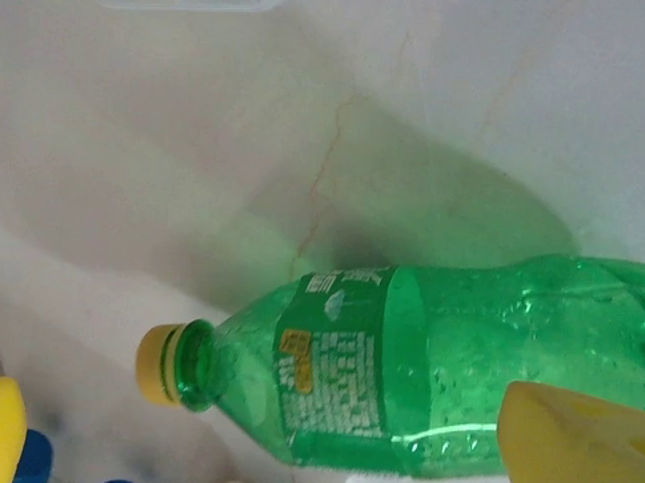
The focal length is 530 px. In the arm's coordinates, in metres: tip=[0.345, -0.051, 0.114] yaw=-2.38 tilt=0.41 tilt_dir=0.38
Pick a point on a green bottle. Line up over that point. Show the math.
Green bottle: at (365, 370)
Spot straight below the gripper: (350, 264)
Gap right in the image: about 0.012 m
Gap up in the image: about -0.017 m
Image right, in the arm's axes = (cos(yaw), sin(yaw)) = (cos(-2.38), sin(-2.38)) = (-0.724, -0.690)
Image up, in the arm's axes = (-sin(yaw), cos(yaw)) = (0.690, -0.724)
Move = gap right * image right + gap up * image up = 0.012 * (-0.724, -0.690) + (-0.017) * (0.690, -0.724) = (-0.020, 0.004) m
Goal = tip + move = (0.345, -0.051) + (-0.020, 0.004) = (0.325, -0.047) m
Distance to move = sqrt((-0.020)^2 + 0.004^2) = 0.02040 m
Lined up to begin with (within 0.02 m)? 0.02040 >= 0.02, so no
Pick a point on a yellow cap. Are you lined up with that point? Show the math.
Yellow cap: at (155, 357)
Spot straight below the gripper: (350, 264)
Gap right in the image: about -0.063 m
Gap up in the image: about -0.042 m
Image right, in the arm's axes = (cos(yaw), sin(yaw)) = (cos(-2.38), sin(-2.38)) = (-0.724, -0.690)
Image up, in the arm's axes = (-sin(yaw), cos(yaw)) = (0.690, -0.724)
Move = gap right * image right + gap up * image up = -0.063 * (-0.724, -0.690) + (-0.042) * (0.690, -0.724) = (0.017, 0.074) m
Goal = tip + move = (0.345, -0.051) + (0.017, 0.074) = (0.362, 0.023) m
Distance to move = sqrt(0.017^2 + 0.074^2) = 0.076 m
Lined up (within 0.02 m)? 0.076 >= 0.02, so no
